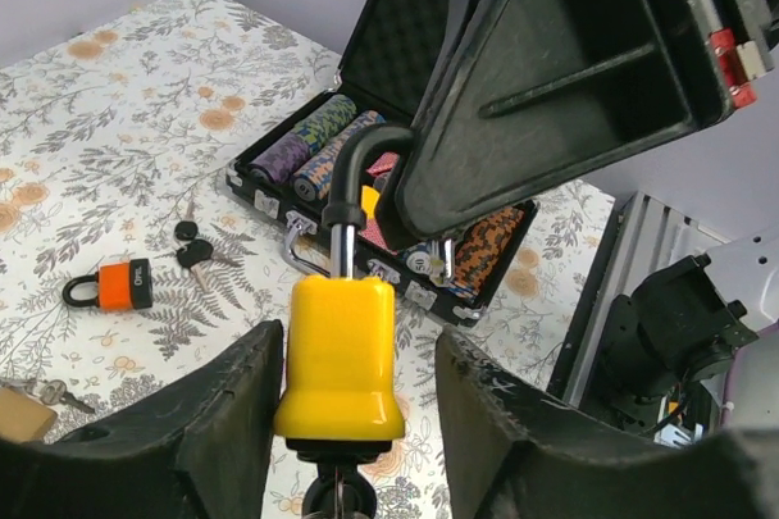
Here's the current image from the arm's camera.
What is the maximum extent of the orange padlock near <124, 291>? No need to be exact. 77 mm.
